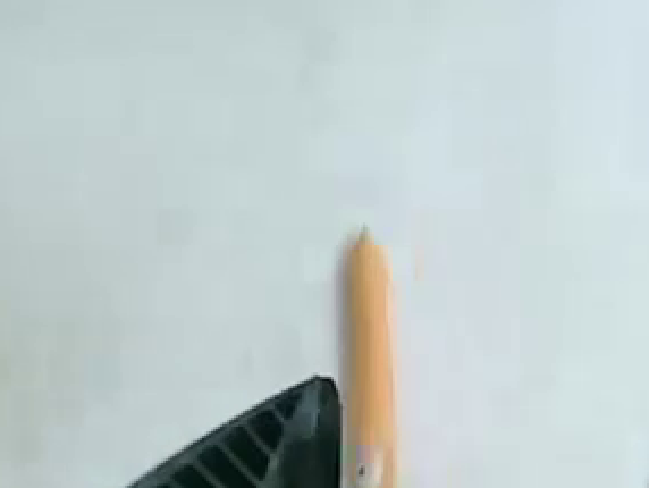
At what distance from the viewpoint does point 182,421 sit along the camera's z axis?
0.898ft

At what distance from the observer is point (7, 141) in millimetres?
299

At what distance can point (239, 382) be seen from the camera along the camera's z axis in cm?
28.0

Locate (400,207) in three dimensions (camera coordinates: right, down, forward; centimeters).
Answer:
(2.3, -1.1, 30.7)

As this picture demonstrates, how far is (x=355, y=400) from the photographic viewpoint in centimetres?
28.3

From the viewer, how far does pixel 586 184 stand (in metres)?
0.32

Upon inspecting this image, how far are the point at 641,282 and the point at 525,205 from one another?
0.04 m

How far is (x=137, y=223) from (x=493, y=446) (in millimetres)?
118

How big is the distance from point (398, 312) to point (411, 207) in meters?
0.03

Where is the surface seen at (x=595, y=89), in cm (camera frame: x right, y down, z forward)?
(9.0, -5.1, 33.5)

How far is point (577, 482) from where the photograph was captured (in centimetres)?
28.2

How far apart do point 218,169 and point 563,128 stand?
0.11 metres

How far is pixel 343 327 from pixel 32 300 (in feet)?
0.28

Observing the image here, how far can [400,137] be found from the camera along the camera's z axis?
317 millimetres

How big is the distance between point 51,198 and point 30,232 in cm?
1.2

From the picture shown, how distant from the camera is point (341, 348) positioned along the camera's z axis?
28.8 centimetres

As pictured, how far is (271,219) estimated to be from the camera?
0.30m

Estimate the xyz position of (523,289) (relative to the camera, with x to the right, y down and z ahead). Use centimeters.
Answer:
(5.9, 1.4, 30.2)
